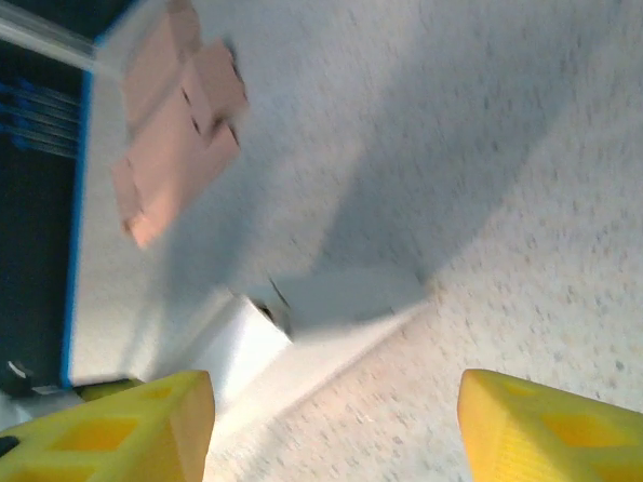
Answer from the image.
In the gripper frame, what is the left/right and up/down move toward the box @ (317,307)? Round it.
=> To center the box @ (317,307) on the tool axis, the gripper moves 1 cm left and 4 cm down.
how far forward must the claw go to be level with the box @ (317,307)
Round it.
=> In the gripper's forward direction, the gap from the tips to the box @ (317,307) measures 9 cm.
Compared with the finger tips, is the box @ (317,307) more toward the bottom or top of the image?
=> The box @ (317,307) is nearer the top of the image than the finger tips.
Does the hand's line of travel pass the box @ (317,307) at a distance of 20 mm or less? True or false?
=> false
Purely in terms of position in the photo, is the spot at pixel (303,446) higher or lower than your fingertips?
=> In the photo, the spot at pixel (303,446) appears lower than the fingertips.
